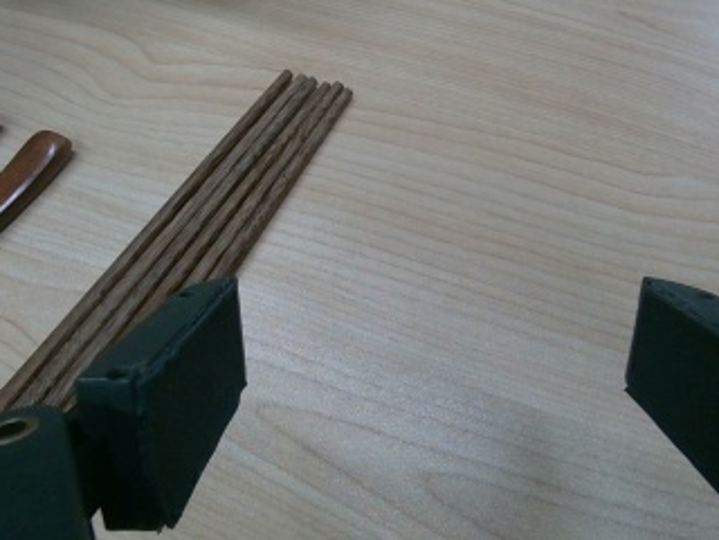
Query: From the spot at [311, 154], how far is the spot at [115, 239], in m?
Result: About 0.07 m.
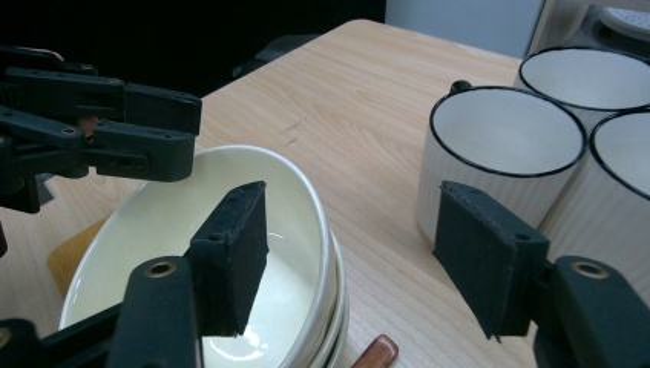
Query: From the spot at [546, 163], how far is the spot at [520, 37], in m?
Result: About 1.43 m.
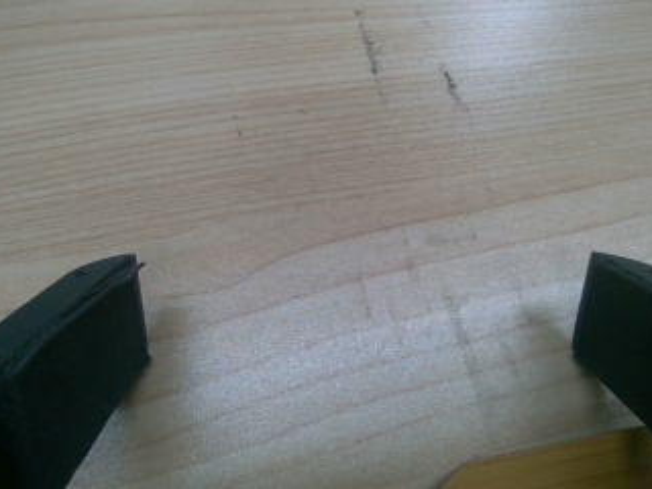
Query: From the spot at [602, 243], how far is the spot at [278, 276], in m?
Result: About 0.08 m.
